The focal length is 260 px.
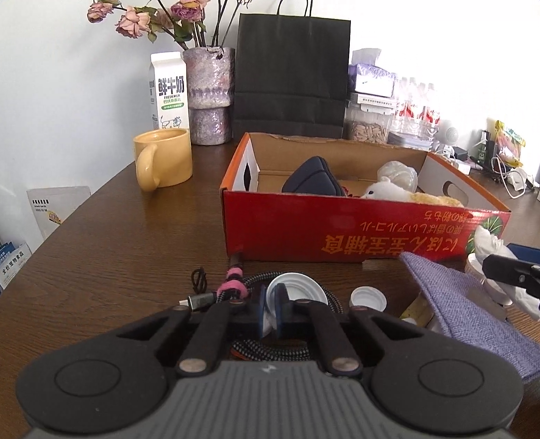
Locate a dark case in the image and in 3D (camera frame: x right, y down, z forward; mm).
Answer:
(312, 178), at (46, -45, 277)

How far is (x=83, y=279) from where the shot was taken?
0.204m

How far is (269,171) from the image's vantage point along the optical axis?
0.429 metres

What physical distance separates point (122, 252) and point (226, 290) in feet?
0.488

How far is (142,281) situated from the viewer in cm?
21.1

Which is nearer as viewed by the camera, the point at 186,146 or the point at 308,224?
the point at 308,224

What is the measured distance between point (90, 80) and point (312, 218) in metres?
0.832

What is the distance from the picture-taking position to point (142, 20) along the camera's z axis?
35.5 cm

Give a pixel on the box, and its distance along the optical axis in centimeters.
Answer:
(359, 230), 21.9 centimeters

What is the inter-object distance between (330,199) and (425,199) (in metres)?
0.127

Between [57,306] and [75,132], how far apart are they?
78.2 centimetres

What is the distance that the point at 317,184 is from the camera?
26.5 cm

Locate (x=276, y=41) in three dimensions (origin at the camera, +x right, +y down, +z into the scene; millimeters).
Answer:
(16, -399, 485)

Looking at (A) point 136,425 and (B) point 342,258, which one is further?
(B) point 342,258

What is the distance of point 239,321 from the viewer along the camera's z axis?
90mm

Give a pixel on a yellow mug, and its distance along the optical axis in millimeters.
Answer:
(164, 162), 361 millimeters

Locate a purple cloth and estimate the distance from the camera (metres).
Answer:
(470, 306), 0.126 metres

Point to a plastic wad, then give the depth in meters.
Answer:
(399,173), 0.329 meters

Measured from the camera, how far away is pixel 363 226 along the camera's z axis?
0.216 metres

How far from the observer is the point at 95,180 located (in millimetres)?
762

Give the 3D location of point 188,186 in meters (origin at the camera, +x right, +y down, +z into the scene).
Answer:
(-0.126, -0.051, 0.388)

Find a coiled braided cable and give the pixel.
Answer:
[237,289]

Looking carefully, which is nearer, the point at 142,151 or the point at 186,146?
the point at 142,151
